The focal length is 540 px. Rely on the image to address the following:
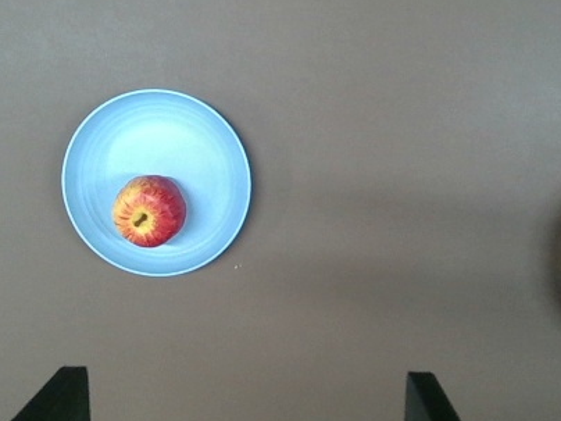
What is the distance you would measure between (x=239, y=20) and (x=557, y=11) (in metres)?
0.34

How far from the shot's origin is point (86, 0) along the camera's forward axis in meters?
0.56

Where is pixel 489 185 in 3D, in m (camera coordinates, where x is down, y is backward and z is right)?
(-0.028, -0.597, 0.233)

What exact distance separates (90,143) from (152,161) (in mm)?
66

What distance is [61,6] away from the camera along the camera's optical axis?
558 millimetres

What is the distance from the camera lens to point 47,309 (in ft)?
2.01

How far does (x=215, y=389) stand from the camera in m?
0.63

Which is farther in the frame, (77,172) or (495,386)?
(495,386)

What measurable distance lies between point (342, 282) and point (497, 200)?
197 mm

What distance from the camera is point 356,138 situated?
58.6 centimetres

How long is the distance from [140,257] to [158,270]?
2.5 centimetres

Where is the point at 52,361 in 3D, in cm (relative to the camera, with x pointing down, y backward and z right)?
(17.5, -62.3, -26.4)

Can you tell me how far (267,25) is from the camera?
565 millimetres

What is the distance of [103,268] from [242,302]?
0.16 meters

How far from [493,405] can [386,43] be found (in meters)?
0.44

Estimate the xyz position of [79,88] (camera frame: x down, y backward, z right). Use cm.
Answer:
(-13.1, -57.3, -21.5)

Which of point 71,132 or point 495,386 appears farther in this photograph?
point 495,386

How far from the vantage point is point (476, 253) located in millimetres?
609

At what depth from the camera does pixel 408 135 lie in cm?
58.7

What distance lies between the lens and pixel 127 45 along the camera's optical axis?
566 millimetres

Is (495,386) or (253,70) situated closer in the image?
(253,70)
